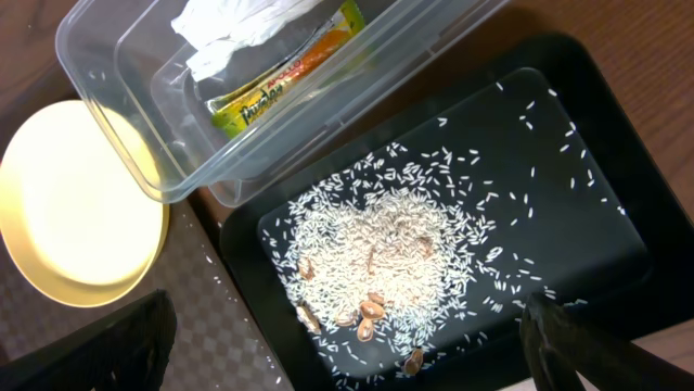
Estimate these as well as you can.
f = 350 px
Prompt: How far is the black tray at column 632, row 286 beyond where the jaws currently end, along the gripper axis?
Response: 116 mm

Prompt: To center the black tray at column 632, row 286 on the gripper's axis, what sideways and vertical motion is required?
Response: 192 mm right, 81 mm down

